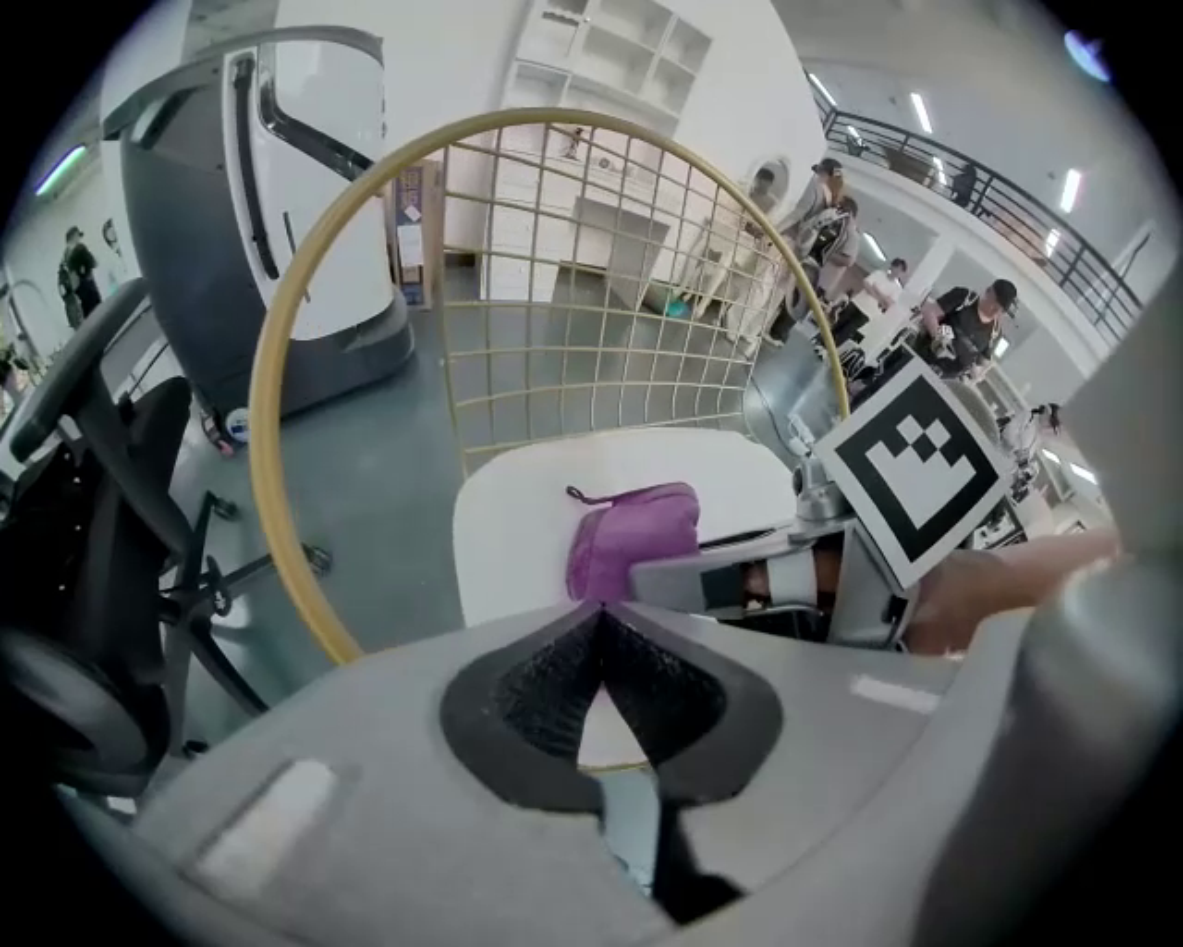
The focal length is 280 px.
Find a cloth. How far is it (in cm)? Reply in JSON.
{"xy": [633, 539], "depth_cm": 17.6}
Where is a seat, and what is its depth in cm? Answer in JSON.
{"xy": [538, 518], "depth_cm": 21.0}
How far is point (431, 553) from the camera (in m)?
0.572
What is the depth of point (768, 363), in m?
1.941
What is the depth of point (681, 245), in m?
1.873
